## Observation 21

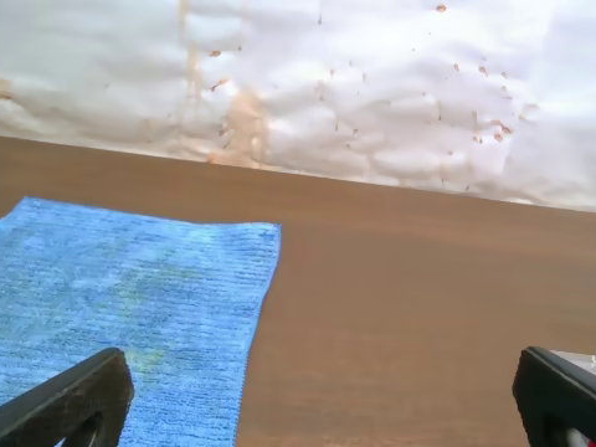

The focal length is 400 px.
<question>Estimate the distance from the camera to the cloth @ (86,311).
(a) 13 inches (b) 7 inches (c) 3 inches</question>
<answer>(a) 13 inches</answer>
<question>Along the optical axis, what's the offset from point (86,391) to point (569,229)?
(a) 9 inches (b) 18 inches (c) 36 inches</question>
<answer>(b) 18 inches</answer>
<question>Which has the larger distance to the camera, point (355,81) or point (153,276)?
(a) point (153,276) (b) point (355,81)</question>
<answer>(b) point (355,81)</answer>
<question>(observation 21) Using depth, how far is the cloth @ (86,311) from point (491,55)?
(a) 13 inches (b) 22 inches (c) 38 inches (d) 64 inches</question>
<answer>(b) 22 inches</answer>
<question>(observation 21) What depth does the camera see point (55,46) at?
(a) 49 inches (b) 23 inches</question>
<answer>(b) 23 inches</answer>
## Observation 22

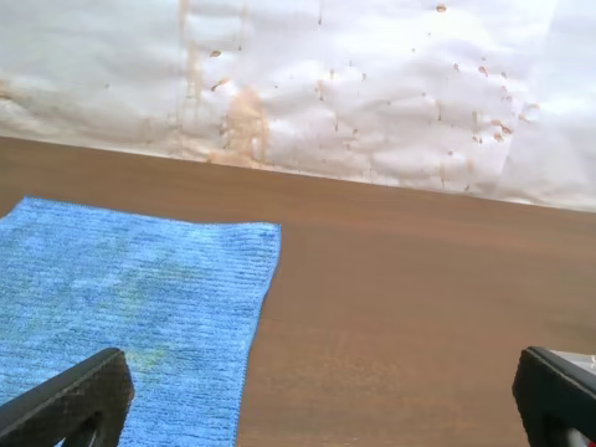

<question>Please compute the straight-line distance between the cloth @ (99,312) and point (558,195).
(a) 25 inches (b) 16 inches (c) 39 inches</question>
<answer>(a) 25 inches</answer>
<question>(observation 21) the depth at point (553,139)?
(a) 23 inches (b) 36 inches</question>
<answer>(a) 23 inches</answer>
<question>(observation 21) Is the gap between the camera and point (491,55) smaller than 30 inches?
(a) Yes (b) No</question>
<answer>(a) Yes</answer>
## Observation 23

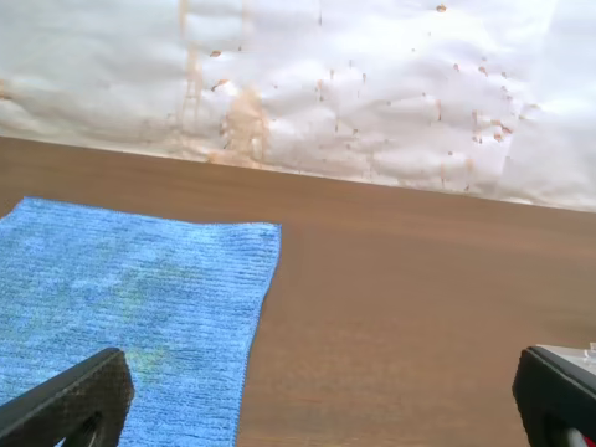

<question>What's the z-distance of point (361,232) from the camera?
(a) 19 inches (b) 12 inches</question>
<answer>(a) 19 inches</answer>
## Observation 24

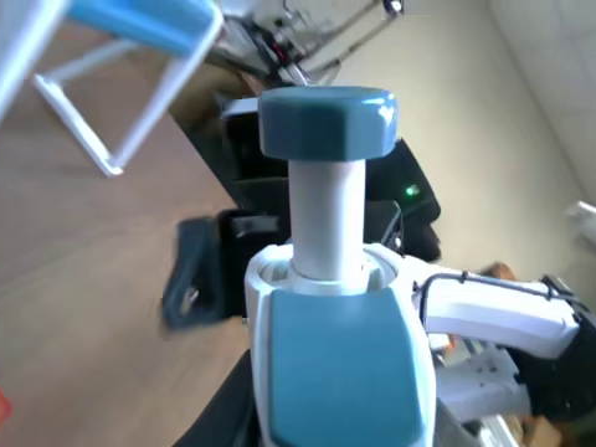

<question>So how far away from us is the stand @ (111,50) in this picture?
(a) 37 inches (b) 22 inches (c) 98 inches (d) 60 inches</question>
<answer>(b) 22 inches</answer>
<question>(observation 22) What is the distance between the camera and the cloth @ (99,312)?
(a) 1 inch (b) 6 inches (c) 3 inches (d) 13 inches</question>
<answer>(d) 13 inches</answer>
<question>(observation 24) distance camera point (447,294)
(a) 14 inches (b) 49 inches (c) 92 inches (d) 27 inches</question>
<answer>(a) 14 inches</answer>
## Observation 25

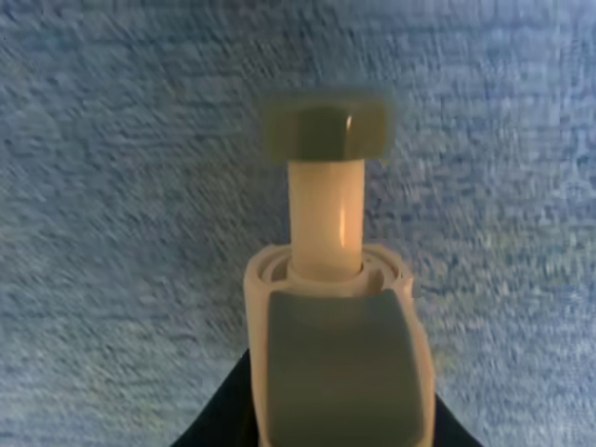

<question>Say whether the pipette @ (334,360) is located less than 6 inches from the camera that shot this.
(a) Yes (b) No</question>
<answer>(a) Yes</answer>
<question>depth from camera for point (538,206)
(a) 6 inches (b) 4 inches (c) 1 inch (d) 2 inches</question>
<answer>(b) 4 inches</answer>
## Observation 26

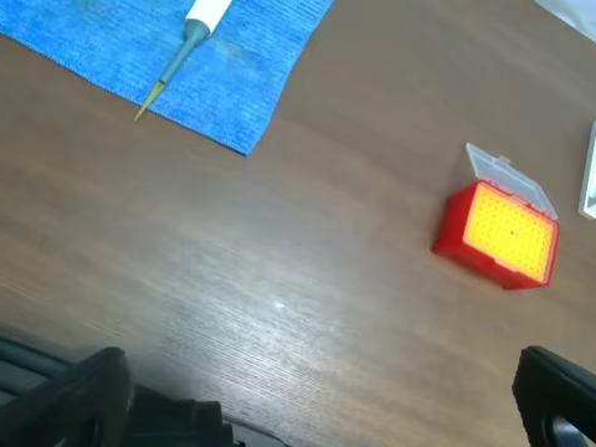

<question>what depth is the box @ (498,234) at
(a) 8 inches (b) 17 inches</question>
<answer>(b) 17 inches</answer>
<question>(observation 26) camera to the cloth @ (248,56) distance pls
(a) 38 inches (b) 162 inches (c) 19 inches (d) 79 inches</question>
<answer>(c) 19 inches</answer>
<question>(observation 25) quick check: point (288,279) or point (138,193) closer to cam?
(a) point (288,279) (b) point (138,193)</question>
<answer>(a) point (288,279)</answer>
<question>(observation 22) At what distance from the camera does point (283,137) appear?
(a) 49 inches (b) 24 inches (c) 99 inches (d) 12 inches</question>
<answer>(b) 24 inches</answer>
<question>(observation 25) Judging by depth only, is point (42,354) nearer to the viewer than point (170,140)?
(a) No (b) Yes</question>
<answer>(a) No</answer>
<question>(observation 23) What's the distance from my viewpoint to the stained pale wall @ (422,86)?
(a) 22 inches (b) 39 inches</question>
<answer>(a) 22 inches</answer>
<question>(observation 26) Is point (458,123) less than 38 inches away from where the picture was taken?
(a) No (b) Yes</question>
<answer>(b) Yes</answer>
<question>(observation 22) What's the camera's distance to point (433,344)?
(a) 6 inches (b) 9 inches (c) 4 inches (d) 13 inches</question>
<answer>(d) 13 inches</answer>
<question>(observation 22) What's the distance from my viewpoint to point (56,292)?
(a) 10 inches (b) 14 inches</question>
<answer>(b) 14 inches</answer>
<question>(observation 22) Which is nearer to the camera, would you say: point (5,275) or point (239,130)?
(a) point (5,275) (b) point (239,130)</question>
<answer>(a) point (5,275)</answer>
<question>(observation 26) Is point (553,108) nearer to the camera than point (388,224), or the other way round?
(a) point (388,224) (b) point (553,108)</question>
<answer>(a) point (388,224)</answer>
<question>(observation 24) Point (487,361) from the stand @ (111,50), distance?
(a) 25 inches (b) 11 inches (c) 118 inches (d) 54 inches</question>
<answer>(a) 25 inches</answer>
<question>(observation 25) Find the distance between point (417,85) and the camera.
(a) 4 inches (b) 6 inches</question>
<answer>(a) 4 inches</answer>
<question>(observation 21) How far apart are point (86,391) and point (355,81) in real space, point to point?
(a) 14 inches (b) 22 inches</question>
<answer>(b) 22 inches</answer>
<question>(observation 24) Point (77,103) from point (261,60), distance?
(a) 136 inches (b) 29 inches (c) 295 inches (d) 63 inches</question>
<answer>(d) 63 inches</answer>
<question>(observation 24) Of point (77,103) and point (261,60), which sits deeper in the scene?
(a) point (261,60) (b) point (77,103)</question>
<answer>(a) point (261,60)</answer>
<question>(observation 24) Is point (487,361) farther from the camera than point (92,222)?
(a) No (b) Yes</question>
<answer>(a) No</answer>
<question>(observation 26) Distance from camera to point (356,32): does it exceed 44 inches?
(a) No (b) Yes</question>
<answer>(a) No</answer>
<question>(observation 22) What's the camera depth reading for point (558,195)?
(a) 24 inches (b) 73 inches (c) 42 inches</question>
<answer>(a) 24 inches</answer>
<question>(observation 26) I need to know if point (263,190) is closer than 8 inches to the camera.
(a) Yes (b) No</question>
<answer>(b) No</answer>
